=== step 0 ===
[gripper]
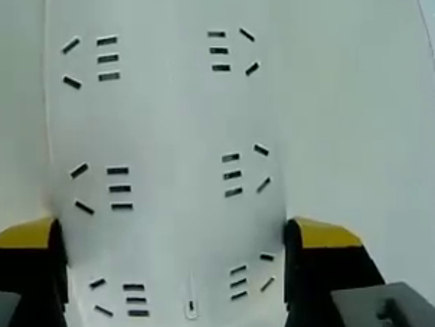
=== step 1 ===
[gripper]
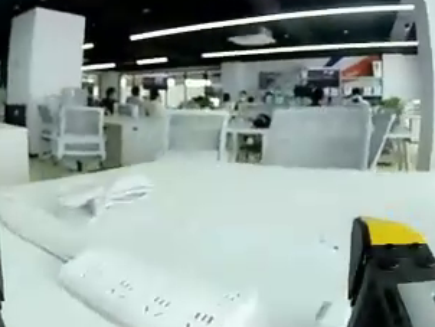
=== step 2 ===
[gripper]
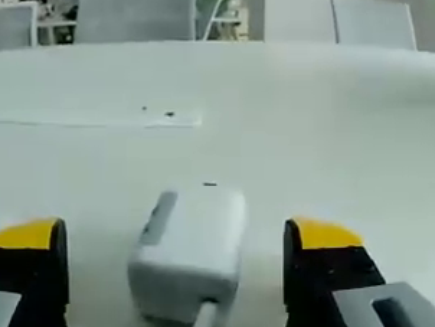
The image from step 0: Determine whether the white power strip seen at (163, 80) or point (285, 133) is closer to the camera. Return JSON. {"answer": "white power strip seen at (163, 80)"}
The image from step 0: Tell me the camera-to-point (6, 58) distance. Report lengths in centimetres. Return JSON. {"answer_cm": 10.5}
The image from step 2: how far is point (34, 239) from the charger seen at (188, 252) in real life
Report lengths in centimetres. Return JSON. {"answer_cm": 5.3}
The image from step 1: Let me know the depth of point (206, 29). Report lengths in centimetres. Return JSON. {"answer_cm": 448.3}
